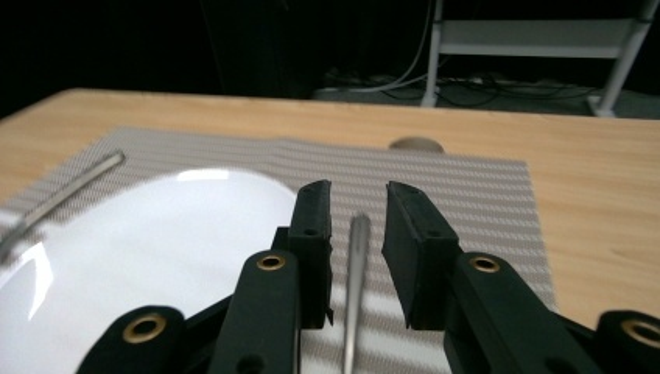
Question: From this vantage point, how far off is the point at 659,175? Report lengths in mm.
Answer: 249 mm

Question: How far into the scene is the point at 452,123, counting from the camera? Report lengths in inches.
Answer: 13.2 in

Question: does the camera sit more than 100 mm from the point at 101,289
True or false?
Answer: True

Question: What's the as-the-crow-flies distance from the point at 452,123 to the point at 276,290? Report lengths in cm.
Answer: 31.6 cm

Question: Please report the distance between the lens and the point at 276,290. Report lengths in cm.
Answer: 6.1 cm

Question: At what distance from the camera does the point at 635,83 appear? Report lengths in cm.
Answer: 156.8 cm

